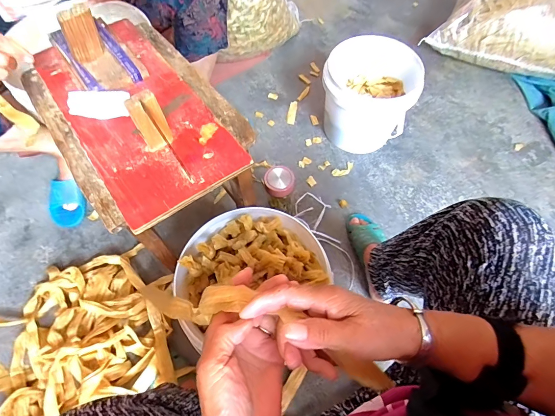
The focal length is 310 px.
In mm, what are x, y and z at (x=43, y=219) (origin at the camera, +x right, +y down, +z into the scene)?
(-635, 32, 851)

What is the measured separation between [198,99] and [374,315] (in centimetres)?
36.8

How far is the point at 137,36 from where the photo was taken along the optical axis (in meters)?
0.511

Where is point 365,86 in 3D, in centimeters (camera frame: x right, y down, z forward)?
(25.3, -34.8, 90.4)

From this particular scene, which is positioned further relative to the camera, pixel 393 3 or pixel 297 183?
pixel 393 3

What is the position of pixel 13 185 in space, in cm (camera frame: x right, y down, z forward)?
(-75.5, -6.3, 89.7)

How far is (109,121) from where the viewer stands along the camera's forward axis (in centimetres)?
43.3

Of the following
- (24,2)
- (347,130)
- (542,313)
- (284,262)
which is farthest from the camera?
(347,130)

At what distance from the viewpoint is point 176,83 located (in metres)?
0.467

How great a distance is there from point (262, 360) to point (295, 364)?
0.036 meters

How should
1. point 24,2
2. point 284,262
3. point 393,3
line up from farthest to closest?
point 393,3 > point 24,2 > point 284,262

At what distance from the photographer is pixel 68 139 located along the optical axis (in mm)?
434

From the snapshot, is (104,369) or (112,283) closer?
(104,369)

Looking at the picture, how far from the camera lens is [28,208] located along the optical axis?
865mm

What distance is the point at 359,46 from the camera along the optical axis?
2.916ft

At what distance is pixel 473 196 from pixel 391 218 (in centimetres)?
25.8

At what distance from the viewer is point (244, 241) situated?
57.7cm

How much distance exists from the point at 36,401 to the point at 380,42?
3.817 ft

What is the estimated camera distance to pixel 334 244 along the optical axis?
81.6cm

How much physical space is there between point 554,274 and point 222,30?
0.775 metres

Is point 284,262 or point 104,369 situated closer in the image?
point 284,262

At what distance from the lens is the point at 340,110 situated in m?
0.832

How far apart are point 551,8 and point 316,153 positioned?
720 millimetres
